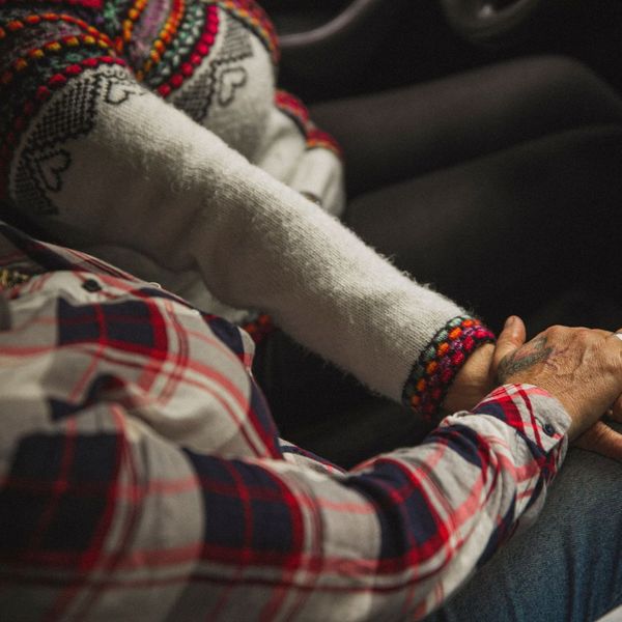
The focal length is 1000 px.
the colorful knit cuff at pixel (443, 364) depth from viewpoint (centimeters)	87
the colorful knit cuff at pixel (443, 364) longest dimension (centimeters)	9
